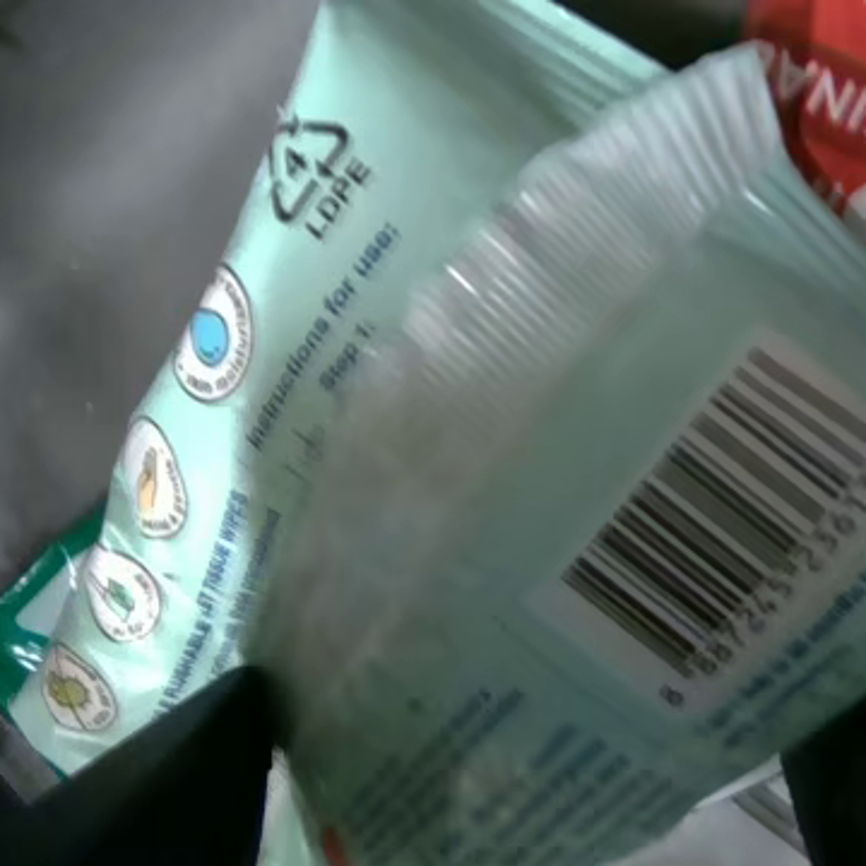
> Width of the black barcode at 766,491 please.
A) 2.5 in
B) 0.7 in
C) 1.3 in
B
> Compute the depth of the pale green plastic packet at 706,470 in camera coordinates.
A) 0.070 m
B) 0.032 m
A
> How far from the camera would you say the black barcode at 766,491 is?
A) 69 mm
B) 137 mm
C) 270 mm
A
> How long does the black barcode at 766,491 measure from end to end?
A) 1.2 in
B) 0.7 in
A
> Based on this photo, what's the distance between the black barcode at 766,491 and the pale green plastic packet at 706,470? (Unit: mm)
6 mm.
